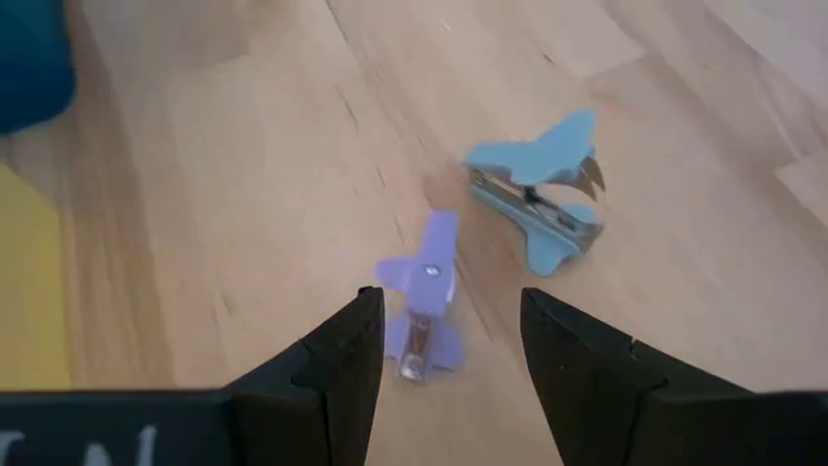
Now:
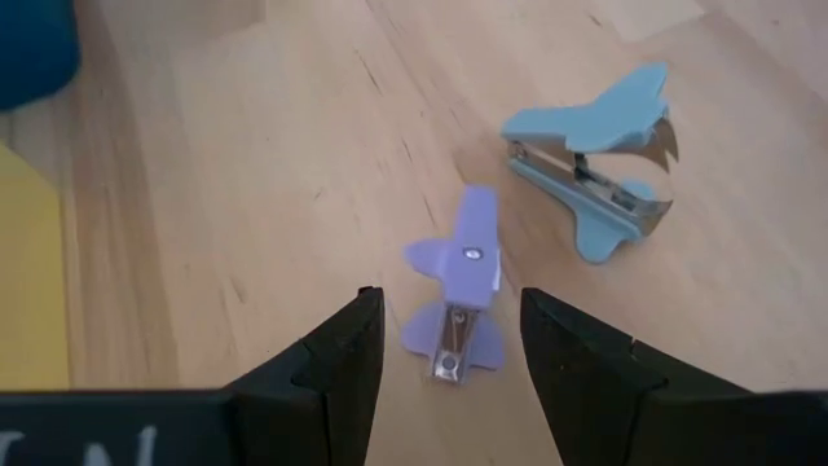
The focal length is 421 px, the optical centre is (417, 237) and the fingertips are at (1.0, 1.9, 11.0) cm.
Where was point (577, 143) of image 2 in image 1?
[519, 177]
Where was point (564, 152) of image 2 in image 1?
[511, 183]
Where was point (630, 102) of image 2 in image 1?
[564, 143]
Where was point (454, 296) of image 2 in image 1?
[416, 307]
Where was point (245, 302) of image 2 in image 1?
[234, 315]
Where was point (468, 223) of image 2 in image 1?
[432, 243]
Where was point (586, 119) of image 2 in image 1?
[530, 155]
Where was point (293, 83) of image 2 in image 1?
[277, 113]
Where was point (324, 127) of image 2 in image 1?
[305, 154]
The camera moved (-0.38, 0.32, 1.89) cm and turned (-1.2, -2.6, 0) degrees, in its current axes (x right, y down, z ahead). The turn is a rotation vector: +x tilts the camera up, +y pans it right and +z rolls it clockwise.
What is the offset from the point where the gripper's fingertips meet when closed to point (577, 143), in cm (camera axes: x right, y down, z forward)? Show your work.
Same point in image 1: (519, 177)
Lens distortion: small
With the camera's turn undone = (519, 177) rotated by (1.2, 2.6, 0) degrees = (540, 167)
Parallax in x = 540 − 577 = -37 px
Pixels from centre = 540 − 417 = 123 px
Depth = (focal length × move right − pixels from centre × move ahead) / parallax = (421 × (-0.38) − 123 × 1.89) / (-37) = (-159.98 − 232.47) / (-37) = -392.45 / (-37) = 10.6 cm
Right of the camera = (x − centre x) × depth / focal length = (577 − 417) × 10.6 / 421 = 4.0 cm
Down from the camera = (y − centre y) × depth / focal length = (143 − 237) × 10.6 / 421 = -2.4 cm
Offset = (right, down, depth) − fingertips = (4.0, -2.4, 10.6) − (1.0, 1.9, 11.0) = (3.0, -4.3, -0.4) cm
Between the fingers? no
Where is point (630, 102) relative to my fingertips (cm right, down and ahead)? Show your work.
Same point in image 1: (564, 143)
Lens distortion: small
With the camera's turn undone = (564, 143) rotated by (1.2, 2.6, 0) degrees = (587, 132)
Parallax in x = 587 − 630 = -43 px
Pixels from centre = 587 − 417 = 170 px
Depth = (focal length × move right − pixels from centre × move ahead) / parallax = (421 × (-0.38) − 170 × 1.89) / (-43) = (-159.98 − 321.3) / (-43) = -481.28 / (-43) = 11.2 cm
Right of the camera = (x − centre x) × depth / focal length = (630 − 417) × 11.2 / 421 = 5.7 cm
Down from the camera = (y − centre y) × depth / focal length = (102 − 237) × 11.2 / 421 = -3.6 cm
Offset = (right, down, depth) − fingertips = (5.7, -3.6, 11.2) − (1.0, 1.9, 11.0) = (4.7, -5.5, 0.2) cm
Between the fingers? no
